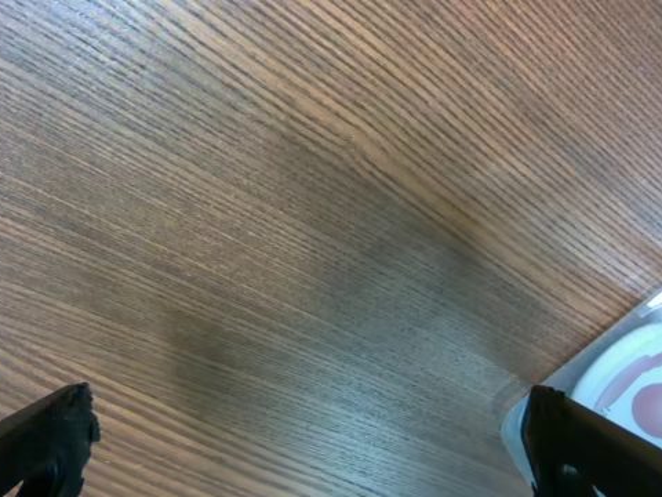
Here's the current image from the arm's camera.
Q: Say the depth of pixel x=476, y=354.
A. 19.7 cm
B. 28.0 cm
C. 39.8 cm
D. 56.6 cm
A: A
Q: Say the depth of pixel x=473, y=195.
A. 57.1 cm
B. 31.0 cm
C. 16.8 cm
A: C
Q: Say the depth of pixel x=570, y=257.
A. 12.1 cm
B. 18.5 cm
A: B
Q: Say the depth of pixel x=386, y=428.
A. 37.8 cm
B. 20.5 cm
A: B
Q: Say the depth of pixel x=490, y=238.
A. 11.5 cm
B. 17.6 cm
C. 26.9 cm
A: B
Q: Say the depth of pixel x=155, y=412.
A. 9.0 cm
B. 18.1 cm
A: B
